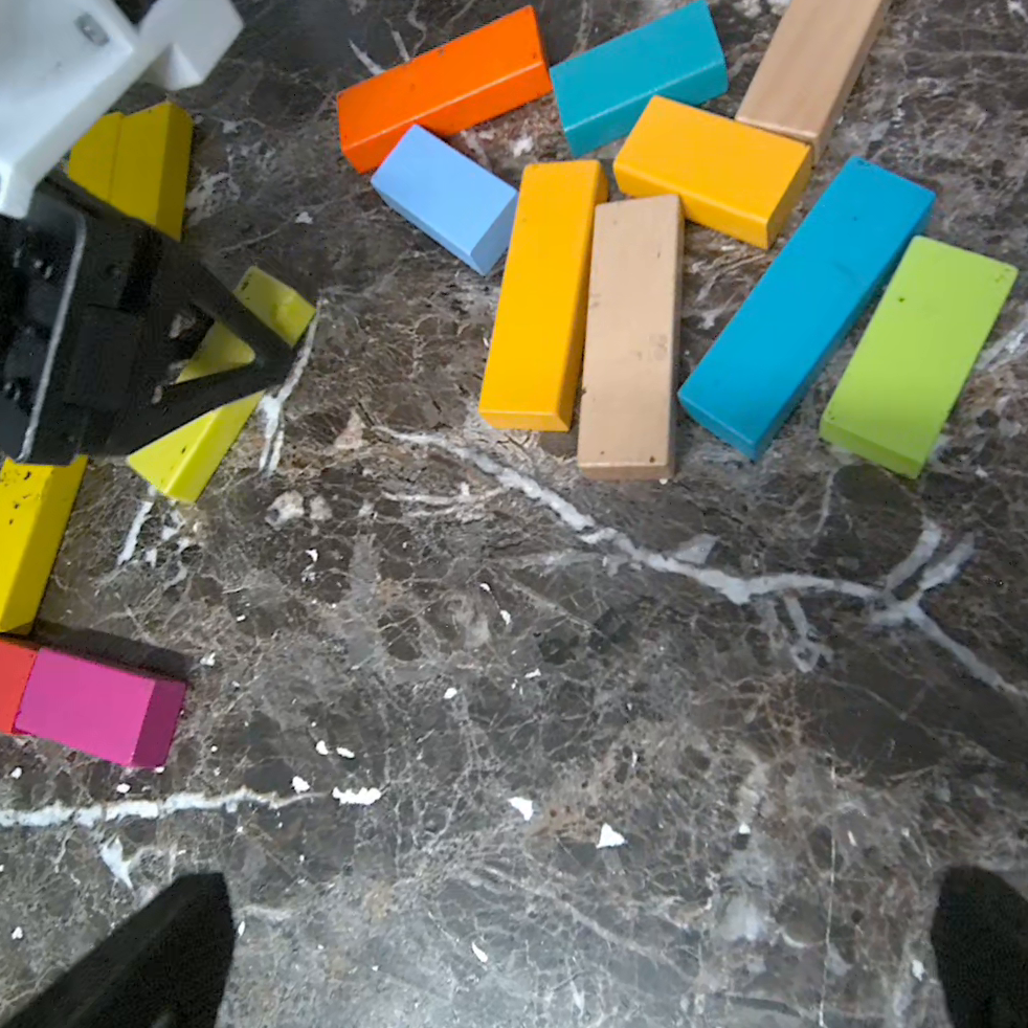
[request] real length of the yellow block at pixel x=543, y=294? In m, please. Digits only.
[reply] 0.093
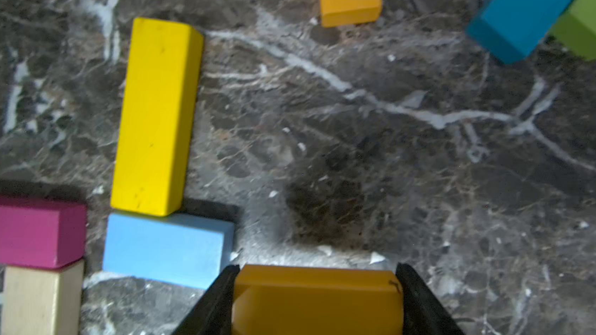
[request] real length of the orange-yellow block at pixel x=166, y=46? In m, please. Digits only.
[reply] 0.091
